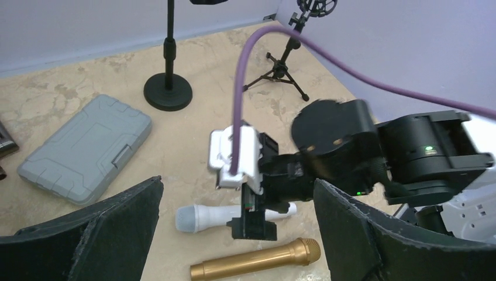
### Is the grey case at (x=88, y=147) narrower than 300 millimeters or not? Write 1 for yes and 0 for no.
1

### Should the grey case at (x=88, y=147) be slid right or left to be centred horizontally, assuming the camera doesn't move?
right

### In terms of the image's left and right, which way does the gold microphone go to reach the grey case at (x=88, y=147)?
left

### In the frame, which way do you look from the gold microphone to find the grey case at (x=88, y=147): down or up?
up

